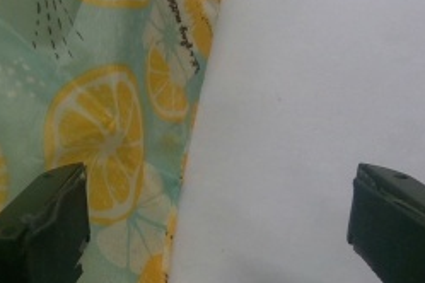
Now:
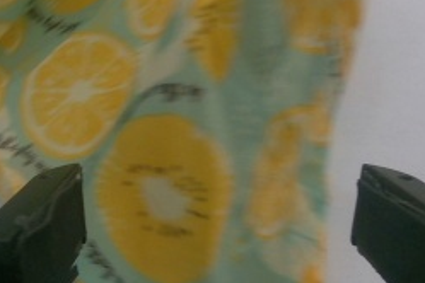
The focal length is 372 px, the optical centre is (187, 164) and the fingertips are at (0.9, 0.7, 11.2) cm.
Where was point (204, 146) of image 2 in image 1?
out of view
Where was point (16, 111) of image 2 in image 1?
out of view
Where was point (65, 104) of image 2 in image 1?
out of view
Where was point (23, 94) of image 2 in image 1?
out of view
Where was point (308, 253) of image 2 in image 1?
[152, 240]
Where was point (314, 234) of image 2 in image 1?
[163, 219]
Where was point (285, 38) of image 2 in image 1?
out of view
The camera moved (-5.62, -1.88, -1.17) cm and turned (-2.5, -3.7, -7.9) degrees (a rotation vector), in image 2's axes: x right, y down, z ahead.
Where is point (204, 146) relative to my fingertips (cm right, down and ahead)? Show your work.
In image 1: out of view, so can't triangulate
Depth by eye ≈ 10.9 cm
Right of the camera = (x - centre x) * depth / focal length = (204 - 187) * 10.9 / 372 = 0.5 cm
Down from the camera = (y - centre y) * depth / focal length = (146 - 164) * 10.9 / 372 = -0.5 cm
Offset = (right, down, depth) - fingertips = (0.5, -0.5, 10.9) - (0.9, 0.7, 11.2) = (-0.4, -1.2, -0.3) cm
Between the fingers? maybe
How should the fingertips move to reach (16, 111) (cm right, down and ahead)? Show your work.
In image 1: out of view, so can't triangulate
Depth by eye ≈ 15.8 cm
Right of the camera = (x - centre x) * depth / focal length = (16 - 187) * 15.8 / 372 = -7.3 cm
Down from the camera = (y - centre y) * depth / focal length = (111 - 164) * 15.8 / 372 = -2.3 cm
Offset = (right, down, depth) - fingertips = (-7.3, -2.3, 15.8) - (0.9, 0.7, 11.2) = (-8.2, -3.0, 4.6) cm
Between the fingers? no
